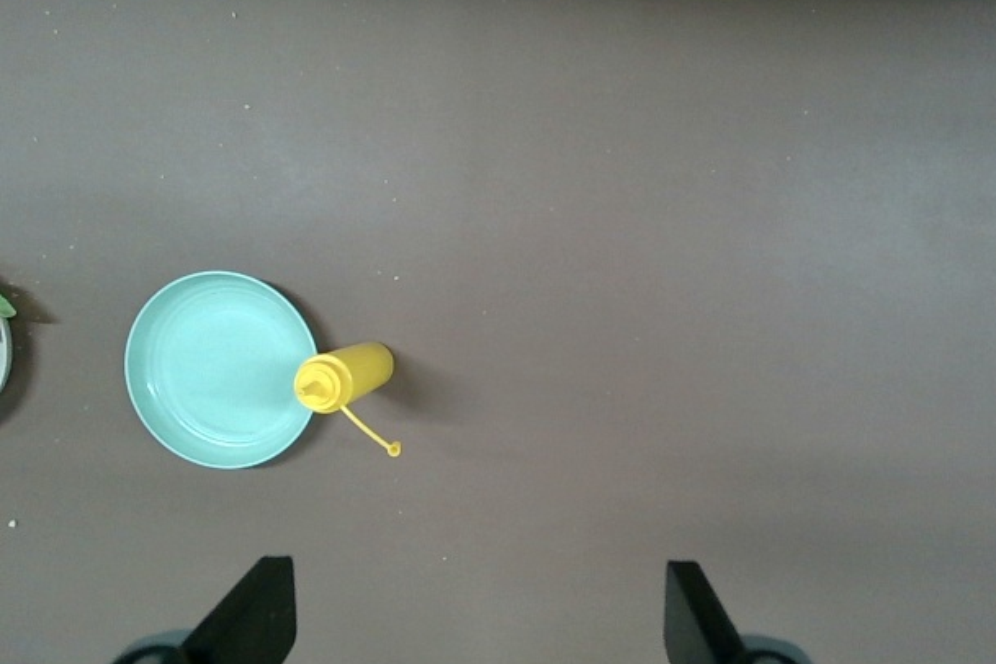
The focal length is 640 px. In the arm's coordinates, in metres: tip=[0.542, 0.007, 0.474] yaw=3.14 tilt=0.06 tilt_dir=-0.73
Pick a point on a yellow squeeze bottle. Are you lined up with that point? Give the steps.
Yellow squeeze bottle: at (332, 378)
Where the gripper would land: (535, 369)
Gap right in the picture ~ -0.153 m
Gap up in the picture ~ 0.011 m
Picture right, in the arm's axes = (cos(yaw), sin(yaw)) = (cos(3.14), sin(3.14)) = (-1.000, 0.002)
Picture up, in the arm's axes = (-sin(yaw), cos(yaw)) = (-0.002, -1.000)
Move = gap right * picture right + gap up * picture up = -0.153 * (-1.000, 0.002) + 0.011 * (-0.002, -1.000) = (0.153, -0.011) m
Target = tip + move = (0.542, 0.007) + (0.153, -0.011) = (0.695, -0.004) m
Length of the move = sqrt(0.153**2 + (-0.011)**2) = 0.153 m
Lined up (within 0.02 m)? 0.153 >= 0.02, so no
